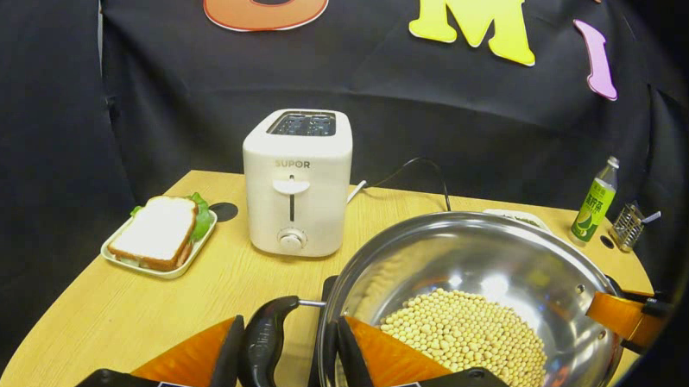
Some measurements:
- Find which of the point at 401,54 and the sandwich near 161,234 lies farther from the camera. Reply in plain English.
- Probably the point at 401,54.
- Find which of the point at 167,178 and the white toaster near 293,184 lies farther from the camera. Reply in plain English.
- Probably the point at 167,178.
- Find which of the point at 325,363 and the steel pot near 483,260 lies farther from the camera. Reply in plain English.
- Probably the steel pot near 483,260.
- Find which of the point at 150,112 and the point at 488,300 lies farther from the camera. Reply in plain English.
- Probably the point at 150,112.
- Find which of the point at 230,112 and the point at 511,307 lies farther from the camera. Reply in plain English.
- Probably the point at 230,112.
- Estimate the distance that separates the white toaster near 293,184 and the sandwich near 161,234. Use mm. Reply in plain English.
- My estimate is 178 mm.
